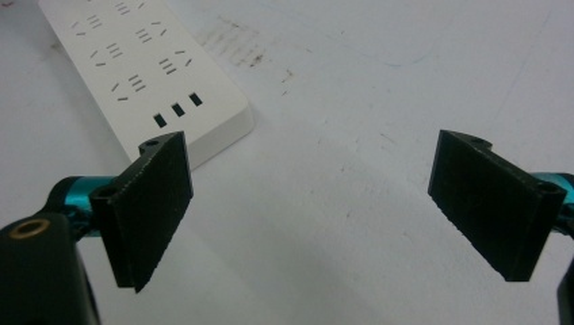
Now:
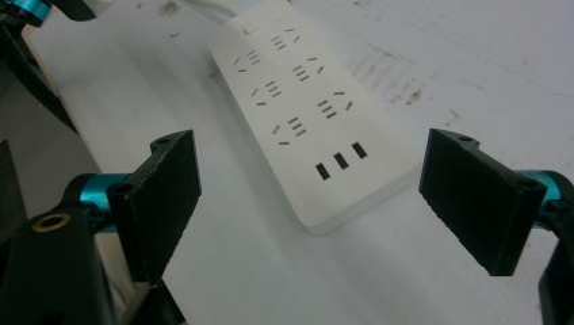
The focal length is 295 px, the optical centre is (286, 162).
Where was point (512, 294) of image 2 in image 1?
[330, 210]
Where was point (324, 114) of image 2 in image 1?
[164, 70]
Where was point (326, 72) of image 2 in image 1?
[169, 34]
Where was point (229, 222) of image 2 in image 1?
hidden
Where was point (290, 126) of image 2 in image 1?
[130, 83]
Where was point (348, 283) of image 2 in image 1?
[193, 226]
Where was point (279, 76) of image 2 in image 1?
[121, 38]
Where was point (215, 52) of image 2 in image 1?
[51, 16]
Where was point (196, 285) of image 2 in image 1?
hidden
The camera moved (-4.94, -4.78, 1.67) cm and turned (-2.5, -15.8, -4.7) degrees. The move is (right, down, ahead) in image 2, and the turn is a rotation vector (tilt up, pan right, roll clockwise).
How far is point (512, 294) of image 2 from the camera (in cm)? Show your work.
In image 1: (330, 210)
Lens distortion: small
With the camera's turn undone = (330, 210) rotated by (2.5, 15.8, 4.7) degrees = (414, 207)
Shift in x = 414 - 512 = -98 px
Pixels from centre = 414 - 286 = 128 px
Depth = (focal length * move right - pixels from centre * move ahead) / shift = (295 * (-4.94) - 128 * 1.67) / (-98) = (-1457.3 - 213.76) / (-98) = -1671.06 / (-98) = 17.1 cm
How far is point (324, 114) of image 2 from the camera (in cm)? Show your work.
In image 1: (164, 70)
Lens distortion: small
With the camera's turn undone = (164, 70) rotated by (2.5, 15.8, 4.7) degrees = (258, 56)
Shift in x = 258 - 324 = -66 px
Pixels from centre = 258 - 286 = -28 px
Depth = (focal length * move right - pixels from centre * move ahead) / shift = (295 * (-4.94) - (-28) * 1.67) / (-66) = (-1457.3 - (-46.76)) / (-66) = -1410.54 / (-66) = 21.4 cm
